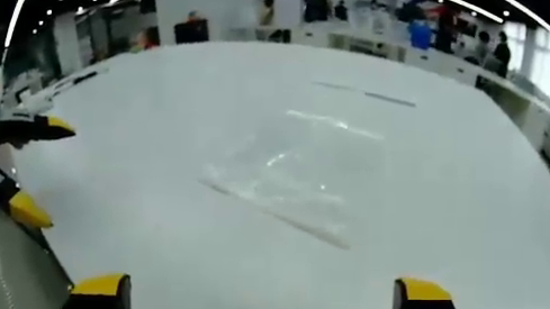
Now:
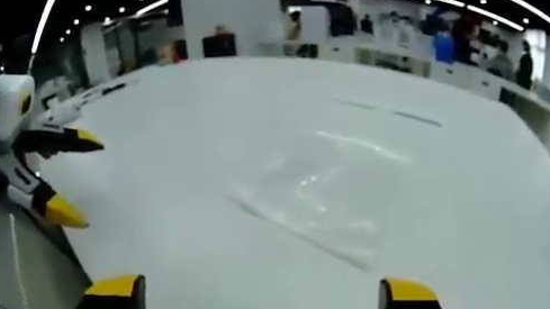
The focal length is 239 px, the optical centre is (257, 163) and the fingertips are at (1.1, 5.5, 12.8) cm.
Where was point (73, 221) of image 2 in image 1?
[37, 221]
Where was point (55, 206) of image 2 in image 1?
[18, 204]
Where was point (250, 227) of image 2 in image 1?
[226, 210]
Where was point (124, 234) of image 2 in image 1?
[100, 224]
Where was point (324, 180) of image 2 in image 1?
[300, 161]
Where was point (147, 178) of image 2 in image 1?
[120, 164]
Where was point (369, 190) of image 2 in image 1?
[346, 171]
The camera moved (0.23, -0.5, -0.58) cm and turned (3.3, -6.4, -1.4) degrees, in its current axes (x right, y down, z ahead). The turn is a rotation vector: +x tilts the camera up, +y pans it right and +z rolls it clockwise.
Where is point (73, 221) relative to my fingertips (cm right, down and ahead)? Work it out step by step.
Match in image 1: (37, 221)
Lens distortion: too large to triangulate
Depth: about 17.9 cm
Right of the camera: about -18.3 cm
Down from the camera: about 5.8 cm
Offset = (right, down, depth) - fingertips = (-18.3, 5.8, 17.9) - (1.1, 5.5, 12.8) = (-19.4, 0.3, 5.1) cm
If I closed now, would that point be between the fingertips? no
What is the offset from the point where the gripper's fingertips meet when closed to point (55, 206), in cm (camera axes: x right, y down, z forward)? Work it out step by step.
Match in image 1: (18, 204)
Lens distortion: too large to triangulate
Depth: about 16.4 cm
Right of the camera: about -19.3 cm
Down from the camera: about 4.1 cm
Offset = (right, down, depth) - fingertips = (-19.3, 4.1, 16.4) - (1.1, 5.5, 12.8) = (-20.4, -1.4, 3.6) cm
If I closed now, would that point be between the fingertips? no
